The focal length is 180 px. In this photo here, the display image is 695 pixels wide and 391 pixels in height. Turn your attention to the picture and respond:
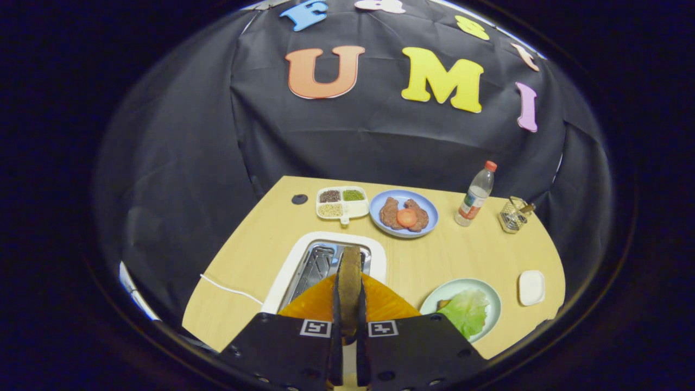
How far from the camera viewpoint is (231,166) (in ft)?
2.028

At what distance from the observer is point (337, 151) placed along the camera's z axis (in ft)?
2.302

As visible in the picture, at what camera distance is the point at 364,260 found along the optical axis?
0.633 feet

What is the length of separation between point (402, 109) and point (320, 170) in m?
0.459

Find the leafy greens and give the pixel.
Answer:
[466,312]

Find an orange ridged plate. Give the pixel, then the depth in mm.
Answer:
(380, 304), 89 mm

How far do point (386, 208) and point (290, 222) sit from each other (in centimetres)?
27.9

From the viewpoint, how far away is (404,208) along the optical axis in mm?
521

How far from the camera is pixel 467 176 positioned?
2.273ft

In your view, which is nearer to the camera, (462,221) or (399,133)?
(462,221)

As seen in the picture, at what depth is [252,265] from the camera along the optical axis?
31.6 cm

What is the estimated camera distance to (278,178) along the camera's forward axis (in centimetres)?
78.0

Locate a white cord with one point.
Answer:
(228, 289)

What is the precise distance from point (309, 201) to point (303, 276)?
0.386 m

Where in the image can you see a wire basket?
(513, 215)

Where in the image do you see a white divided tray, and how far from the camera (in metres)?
(343, 204), 0.512 metres

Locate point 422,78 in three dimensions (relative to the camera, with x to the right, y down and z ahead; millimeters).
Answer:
(275, -546, 480)

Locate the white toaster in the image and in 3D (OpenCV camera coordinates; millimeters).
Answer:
(288,271), at (-71, 91, 166)

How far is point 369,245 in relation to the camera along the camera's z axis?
0.208 m

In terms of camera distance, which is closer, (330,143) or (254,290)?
(254,290)

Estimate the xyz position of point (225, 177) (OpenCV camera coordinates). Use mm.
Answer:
(-548, -106, 601)

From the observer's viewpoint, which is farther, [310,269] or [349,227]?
[349,227]

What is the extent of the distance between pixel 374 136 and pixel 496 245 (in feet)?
2.085
